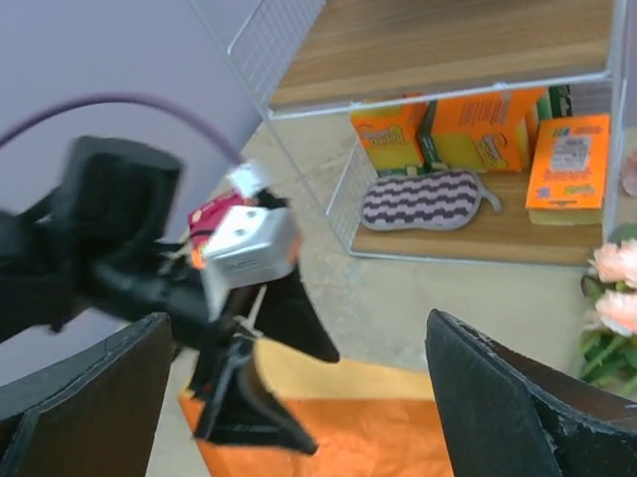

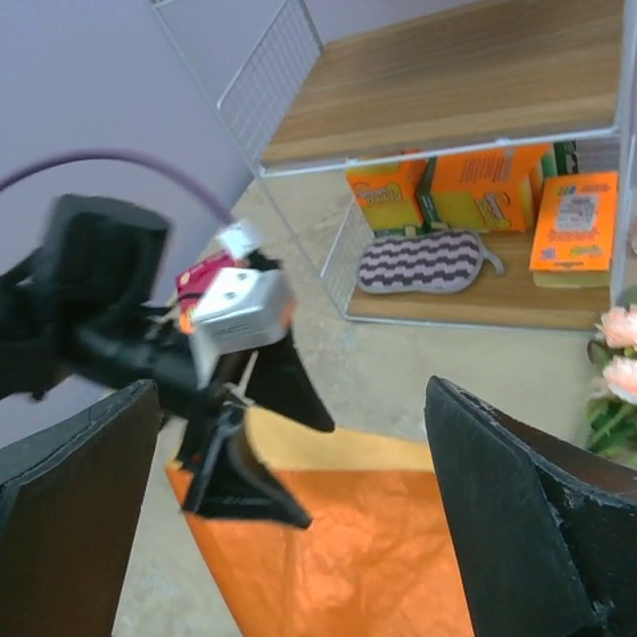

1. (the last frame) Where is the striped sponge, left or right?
Right.
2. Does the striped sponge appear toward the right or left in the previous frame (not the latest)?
Right.
